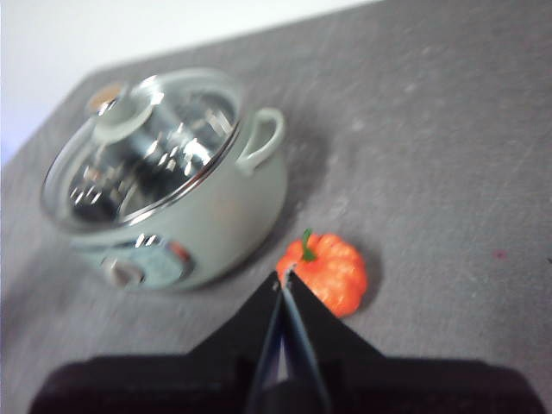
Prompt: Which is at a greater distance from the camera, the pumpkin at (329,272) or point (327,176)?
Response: Point (327,176).

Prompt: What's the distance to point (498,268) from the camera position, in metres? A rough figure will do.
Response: 0.33m.

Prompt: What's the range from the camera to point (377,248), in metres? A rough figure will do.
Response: 0.39m.

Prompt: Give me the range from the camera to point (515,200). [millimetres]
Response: 364mm.

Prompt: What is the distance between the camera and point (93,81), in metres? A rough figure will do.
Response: 0.97m.

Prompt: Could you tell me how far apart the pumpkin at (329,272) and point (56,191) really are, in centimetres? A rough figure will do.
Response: 31cm.

